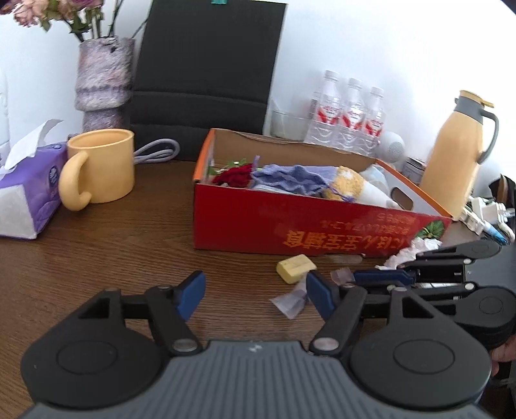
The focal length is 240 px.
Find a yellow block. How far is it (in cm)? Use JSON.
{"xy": [292, 269], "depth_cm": 21.2}
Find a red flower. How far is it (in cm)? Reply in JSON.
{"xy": [235, 176], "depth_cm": 31.7}
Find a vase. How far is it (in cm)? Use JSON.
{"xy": [104, 70], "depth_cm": 32.2}
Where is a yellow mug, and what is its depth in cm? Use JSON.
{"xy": [97, 173], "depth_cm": 24.2}
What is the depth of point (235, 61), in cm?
35.6
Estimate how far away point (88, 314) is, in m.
0.070
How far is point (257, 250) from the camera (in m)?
0.237
